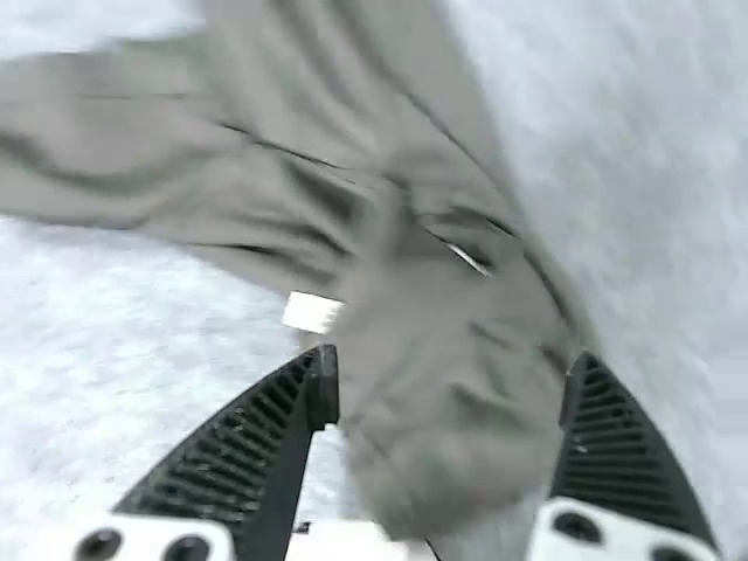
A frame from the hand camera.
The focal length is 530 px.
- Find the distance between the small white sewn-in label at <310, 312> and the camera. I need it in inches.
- Roughly 10.1 in from the viewpoint.
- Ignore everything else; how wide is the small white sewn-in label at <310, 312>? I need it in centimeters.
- 2.3 cm, roughly.
